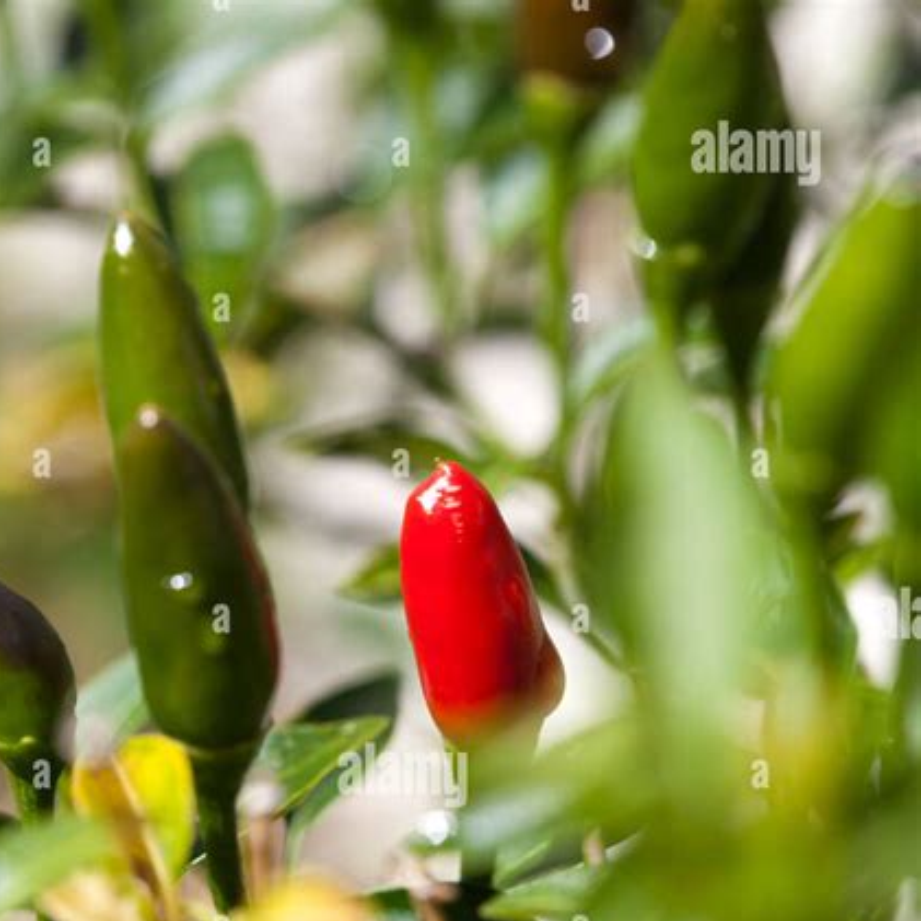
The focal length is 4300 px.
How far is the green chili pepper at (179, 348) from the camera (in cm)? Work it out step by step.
Endpoints: (129, 215), (246, 510)
Real size ≈ 2.9 cm
Size in pixels = sqrt((246 - 129)^2 + (510 - 215)^2) = 317 px
Depth = focal length * real size / size in pixels = 4300 * 2.9 / 317 = 39.3 cm
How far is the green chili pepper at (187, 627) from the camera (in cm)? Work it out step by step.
Endpoints: (156, 410), (238, 905)
Real size ≈ 4.3 cm
Size in pixels = sqrt((238 - 156)^2 + (905 - 410)^2) = 502 px
Depth = focal length * real size / size in pixels = 4300 * 4.3 / 502 = 36.8 cm
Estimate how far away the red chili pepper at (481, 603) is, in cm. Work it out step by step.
Endpoints: (434, 470), (519, 727)
Real size ≈ 2.4 cm
Size in pixels = sqrt((519 - 434)^2 + (727 - 470)^2) = 271 px
Depth = focal length * real size / size in pixels = 4300 * 2.4 / 271 = 38.1 cm
